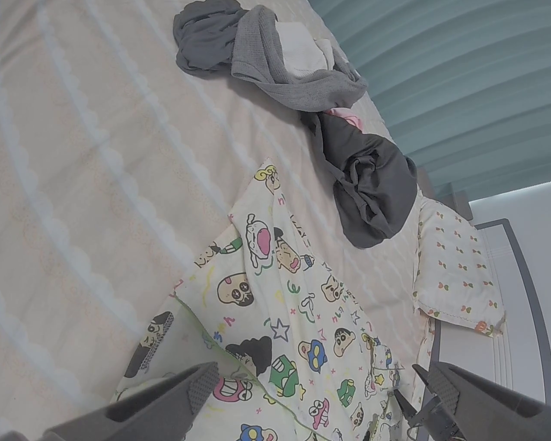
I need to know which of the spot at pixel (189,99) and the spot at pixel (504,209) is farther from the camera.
spot at pixel (504,209)
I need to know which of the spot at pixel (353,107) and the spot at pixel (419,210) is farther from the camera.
spot at pixel (419,210)
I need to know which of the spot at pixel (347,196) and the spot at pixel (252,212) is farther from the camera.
spot at pixel (347,196)
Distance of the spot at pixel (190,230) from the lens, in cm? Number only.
23.5
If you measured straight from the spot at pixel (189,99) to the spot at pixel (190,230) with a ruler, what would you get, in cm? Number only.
17.7
